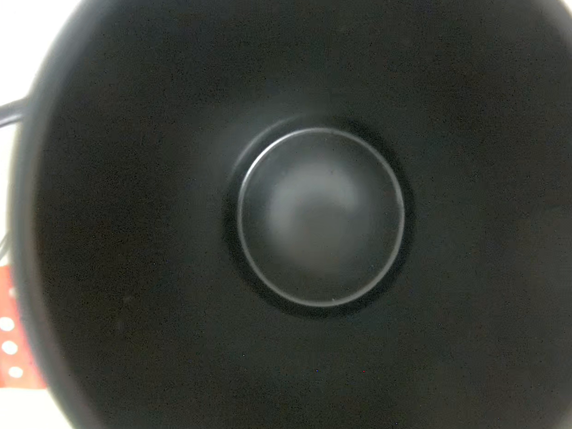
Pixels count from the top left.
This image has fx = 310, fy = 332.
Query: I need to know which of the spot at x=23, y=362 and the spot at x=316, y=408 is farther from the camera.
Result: the spot at x=23, y=362
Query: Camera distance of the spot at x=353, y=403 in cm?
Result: about 6.8 centimeters
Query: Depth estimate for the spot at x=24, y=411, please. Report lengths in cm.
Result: about 14.6 centimeters
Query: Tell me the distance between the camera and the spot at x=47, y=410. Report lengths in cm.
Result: about 14.6 centimeters
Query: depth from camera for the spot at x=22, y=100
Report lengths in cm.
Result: about 14.9 centimeters
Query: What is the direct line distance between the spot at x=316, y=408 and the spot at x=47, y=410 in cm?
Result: about 13.2 centimeters
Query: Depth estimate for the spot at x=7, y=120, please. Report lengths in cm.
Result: about 13.2 centimeters
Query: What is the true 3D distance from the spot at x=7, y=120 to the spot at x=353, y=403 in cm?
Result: about 15.2 centimeters
